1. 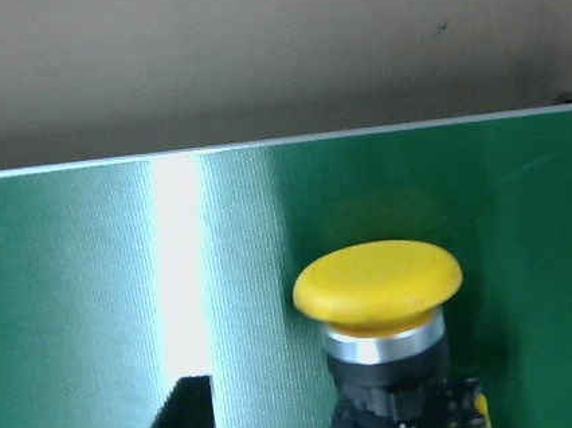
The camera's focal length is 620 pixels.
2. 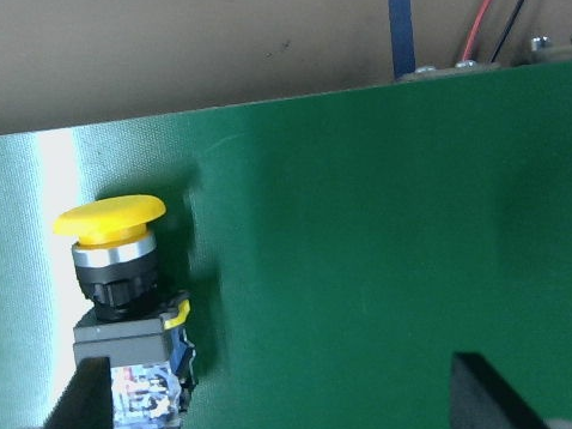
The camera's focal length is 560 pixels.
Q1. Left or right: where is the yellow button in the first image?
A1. right

